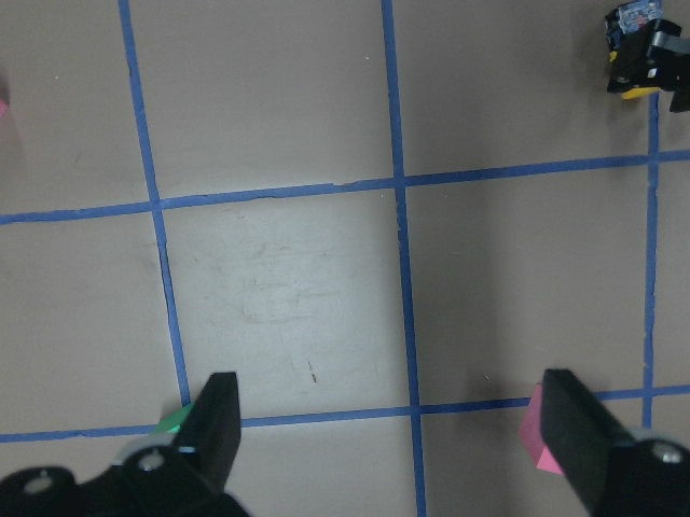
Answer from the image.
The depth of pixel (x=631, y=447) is 10.5 cm.
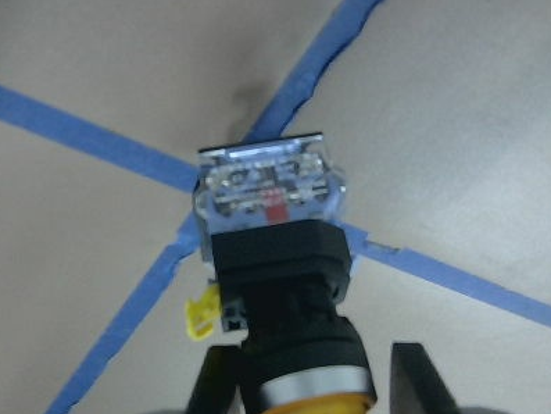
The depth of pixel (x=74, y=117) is 17.3 cm.
